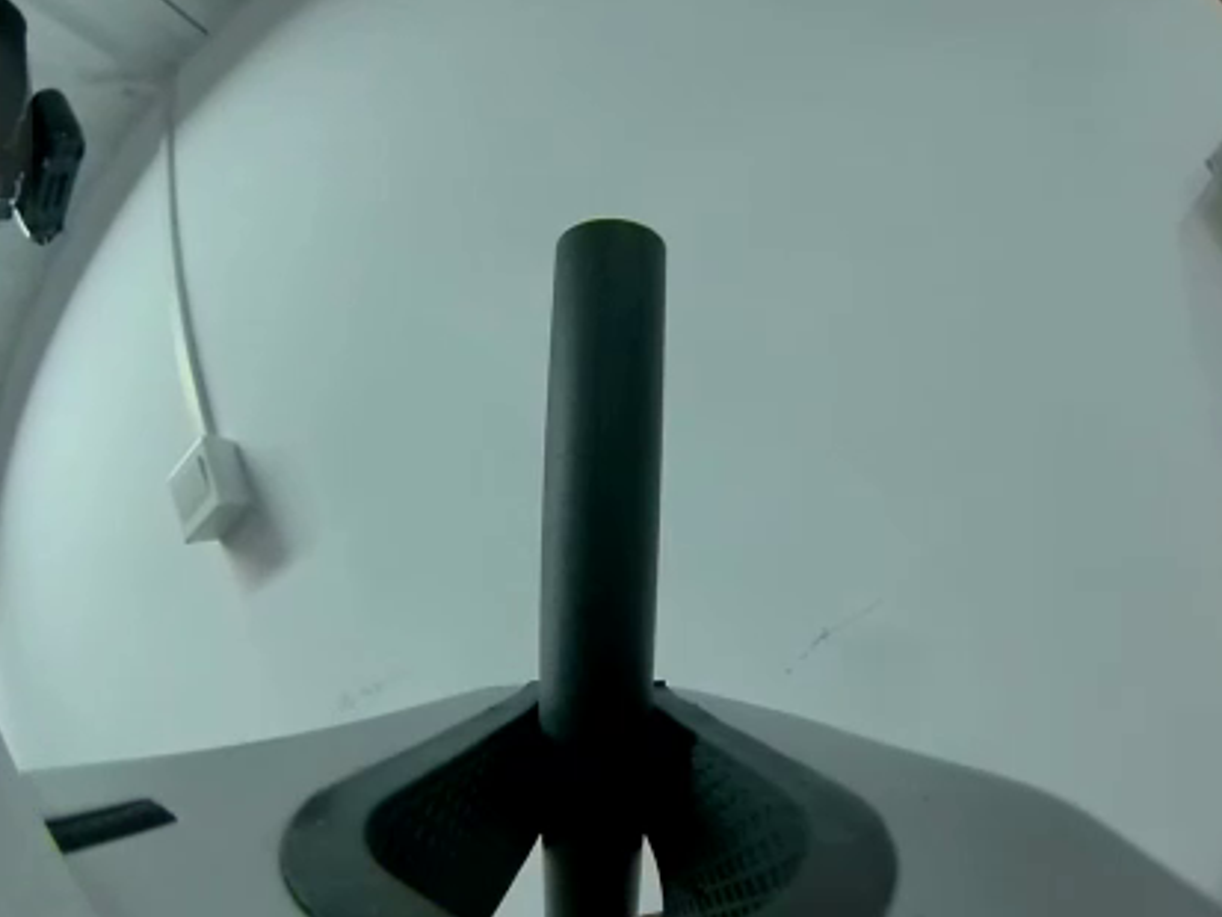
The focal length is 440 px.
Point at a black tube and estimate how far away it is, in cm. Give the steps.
Location: (611, 267)
Edge pixels: (541, 662), (651, 665)
Apparent size = sqrt((651 - 541)^2 + (665 - 662)^2) = 110 px
Physical size: about 2.1 cm
Depth = focal length * physical size / apparent size = 440 * 2.1 / 110 = 8.4 cm
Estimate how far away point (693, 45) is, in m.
0.339
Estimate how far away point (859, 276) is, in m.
0.294
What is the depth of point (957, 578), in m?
0.261
